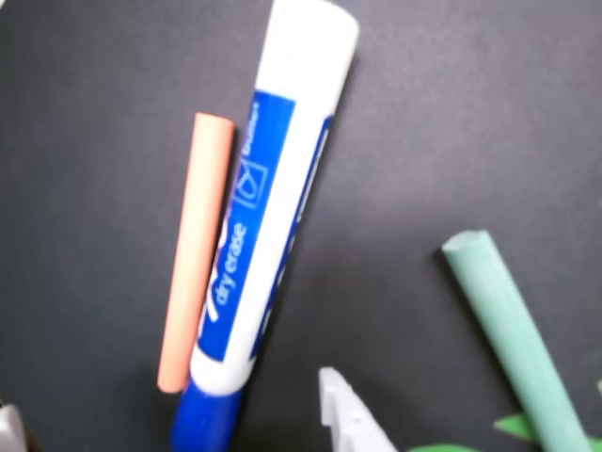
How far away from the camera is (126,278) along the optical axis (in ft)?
0.352

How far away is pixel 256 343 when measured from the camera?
0.085m

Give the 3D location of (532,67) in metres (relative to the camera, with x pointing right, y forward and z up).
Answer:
(0.049, 0.069, 0.034)

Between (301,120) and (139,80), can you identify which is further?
(139,80)

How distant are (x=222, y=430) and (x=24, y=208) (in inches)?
3.90

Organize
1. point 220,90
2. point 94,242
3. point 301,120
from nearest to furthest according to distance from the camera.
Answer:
1. point 301,120
2. point 220,90
3. point 94,242

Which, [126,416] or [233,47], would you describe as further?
[126,416]

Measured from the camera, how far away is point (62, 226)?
0.359ft

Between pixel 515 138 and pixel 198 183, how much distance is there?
0.077 m

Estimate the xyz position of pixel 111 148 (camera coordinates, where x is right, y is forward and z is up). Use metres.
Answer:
(-0.056, 0.099, 0.025)

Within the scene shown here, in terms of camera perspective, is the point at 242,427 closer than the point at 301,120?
No

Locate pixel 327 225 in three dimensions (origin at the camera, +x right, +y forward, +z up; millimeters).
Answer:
(8, 87, 1)

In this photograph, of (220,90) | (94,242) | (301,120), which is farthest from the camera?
(94,242)

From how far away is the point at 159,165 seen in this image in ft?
0.315

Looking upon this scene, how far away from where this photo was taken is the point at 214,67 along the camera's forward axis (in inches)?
3.37

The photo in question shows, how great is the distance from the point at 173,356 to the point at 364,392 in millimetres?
59

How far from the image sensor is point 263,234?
0.238ft

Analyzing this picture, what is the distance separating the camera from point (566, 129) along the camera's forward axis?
6.9 centimetres

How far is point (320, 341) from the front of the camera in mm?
95

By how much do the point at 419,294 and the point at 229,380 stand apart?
0.055 metres

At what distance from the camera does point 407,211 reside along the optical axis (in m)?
0.081

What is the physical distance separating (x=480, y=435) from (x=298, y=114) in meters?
0.096

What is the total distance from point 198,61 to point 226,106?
13mm
